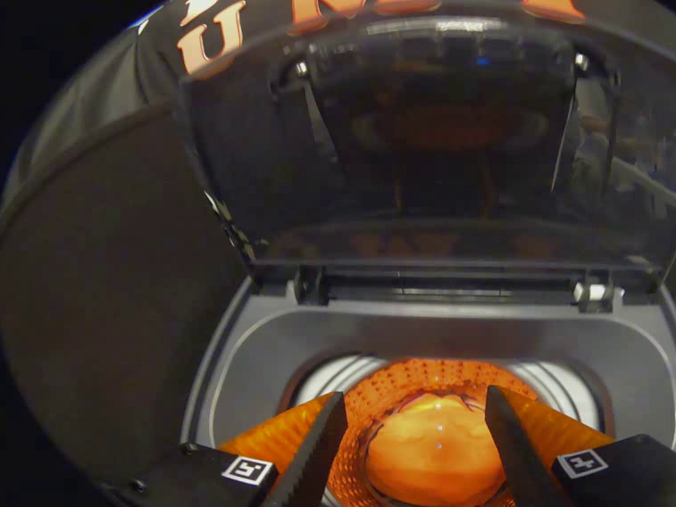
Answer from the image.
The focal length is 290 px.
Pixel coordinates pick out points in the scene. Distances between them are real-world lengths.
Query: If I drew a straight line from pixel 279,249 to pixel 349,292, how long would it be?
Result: around 7.9 centimeters
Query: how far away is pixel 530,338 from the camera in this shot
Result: around 18.9 centimeters
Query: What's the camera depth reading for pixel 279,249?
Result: around 26.3 centimeters
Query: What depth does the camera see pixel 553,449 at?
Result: around 5.5 centimeters
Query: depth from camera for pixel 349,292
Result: around 24.9 centimeters
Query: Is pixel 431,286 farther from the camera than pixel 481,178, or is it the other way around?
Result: pixel 431,286
